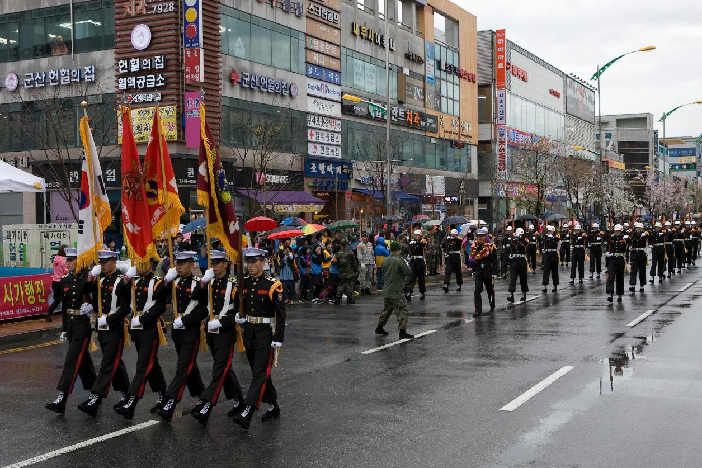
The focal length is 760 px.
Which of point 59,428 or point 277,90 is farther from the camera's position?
point 277,90

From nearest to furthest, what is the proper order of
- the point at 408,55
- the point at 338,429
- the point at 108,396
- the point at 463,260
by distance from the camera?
the point at 338,429
the point at 108,396
the point at 463,260
the point at 408,55

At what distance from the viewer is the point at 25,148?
115 feet

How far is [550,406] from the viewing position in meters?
8.18

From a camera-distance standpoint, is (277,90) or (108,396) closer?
(108,396)

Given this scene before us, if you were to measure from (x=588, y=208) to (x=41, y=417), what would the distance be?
70.8 metres

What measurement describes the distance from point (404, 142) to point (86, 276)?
40533mm

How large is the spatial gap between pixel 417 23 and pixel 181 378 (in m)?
46.1

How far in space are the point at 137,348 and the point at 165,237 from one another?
240 cm

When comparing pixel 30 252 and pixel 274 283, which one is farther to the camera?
pixel 30 252

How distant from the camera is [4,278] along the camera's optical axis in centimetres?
1575

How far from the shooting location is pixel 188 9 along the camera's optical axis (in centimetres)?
3059

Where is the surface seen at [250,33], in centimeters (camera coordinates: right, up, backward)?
(-460, 918, -3494)

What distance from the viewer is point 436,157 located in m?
53.6

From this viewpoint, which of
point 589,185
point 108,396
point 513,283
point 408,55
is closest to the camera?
point 108,396

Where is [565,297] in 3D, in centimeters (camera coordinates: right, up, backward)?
(555, -165, -1973)

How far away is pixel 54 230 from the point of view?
21.8m

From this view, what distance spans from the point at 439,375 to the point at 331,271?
978cm

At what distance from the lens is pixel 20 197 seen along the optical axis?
1391 inches

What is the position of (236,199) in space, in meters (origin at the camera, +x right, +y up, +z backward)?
(-5.12, 1.53, -34.29)

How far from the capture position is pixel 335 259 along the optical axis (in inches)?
759

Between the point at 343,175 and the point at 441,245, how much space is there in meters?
14.8

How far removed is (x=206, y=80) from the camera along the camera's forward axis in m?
31.8
